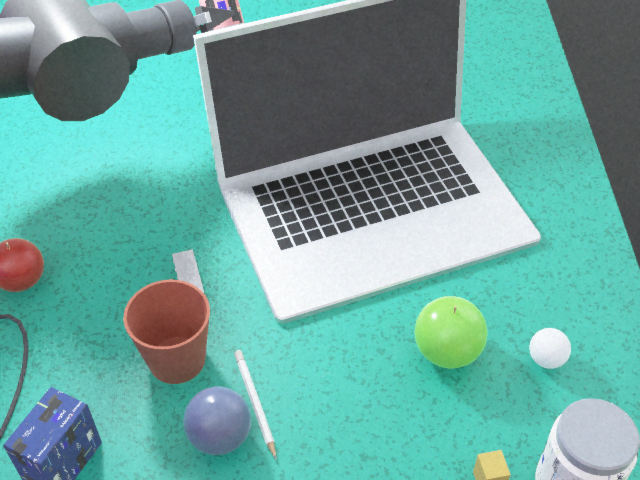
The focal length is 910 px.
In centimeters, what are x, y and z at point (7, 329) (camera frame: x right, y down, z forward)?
(-34.9, 10.0, 101.1)

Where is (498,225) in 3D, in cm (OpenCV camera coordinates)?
(21.5, -1.8, 109.5)

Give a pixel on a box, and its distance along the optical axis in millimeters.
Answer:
[54, 439], 837 millimeters

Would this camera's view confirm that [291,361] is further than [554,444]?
Yes

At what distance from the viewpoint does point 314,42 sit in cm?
106.3

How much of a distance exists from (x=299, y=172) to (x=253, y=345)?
0.261 meters

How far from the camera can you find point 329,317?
1021 millimetres

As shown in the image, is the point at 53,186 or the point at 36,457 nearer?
the point at 36,457

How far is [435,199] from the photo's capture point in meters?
1.122

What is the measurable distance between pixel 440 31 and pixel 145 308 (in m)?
0.495

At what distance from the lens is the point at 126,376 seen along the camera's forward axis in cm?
97.1

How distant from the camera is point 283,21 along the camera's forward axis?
1033mm

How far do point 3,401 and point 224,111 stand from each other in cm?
40.9

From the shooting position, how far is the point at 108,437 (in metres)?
0.924

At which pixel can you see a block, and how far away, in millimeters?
[491, 466], 861 millimeters

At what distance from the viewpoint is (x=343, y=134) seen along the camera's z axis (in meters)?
1.160

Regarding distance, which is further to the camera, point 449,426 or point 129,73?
point 129,73

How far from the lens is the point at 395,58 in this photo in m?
1.118

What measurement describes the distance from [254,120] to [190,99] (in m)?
0.202
